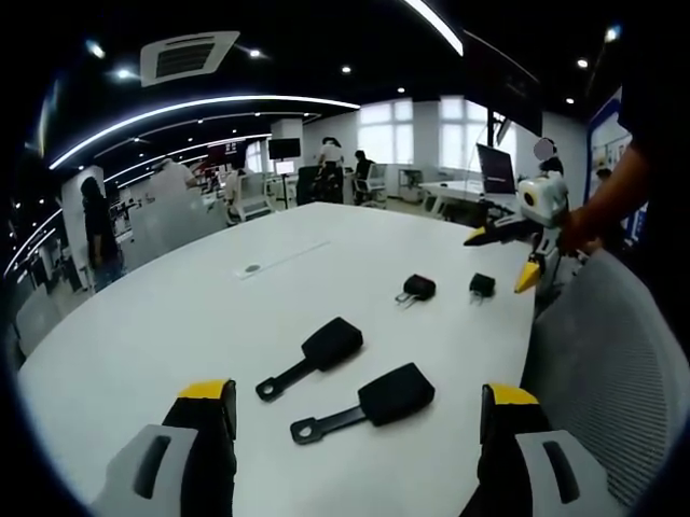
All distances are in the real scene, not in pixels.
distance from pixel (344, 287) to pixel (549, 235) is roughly 38.1 cm
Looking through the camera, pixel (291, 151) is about 307.6 cm away.
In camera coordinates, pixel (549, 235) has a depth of 24.4 cm.
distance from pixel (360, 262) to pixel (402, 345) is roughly 28.0 cm
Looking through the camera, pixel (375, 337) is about 32.5 cm away.
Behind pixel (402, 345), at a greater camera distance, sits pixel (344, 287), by 14.4 cm.
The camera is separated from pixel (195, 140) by 432.2 cm.
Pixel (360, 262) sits 55.0 cm from the camera.
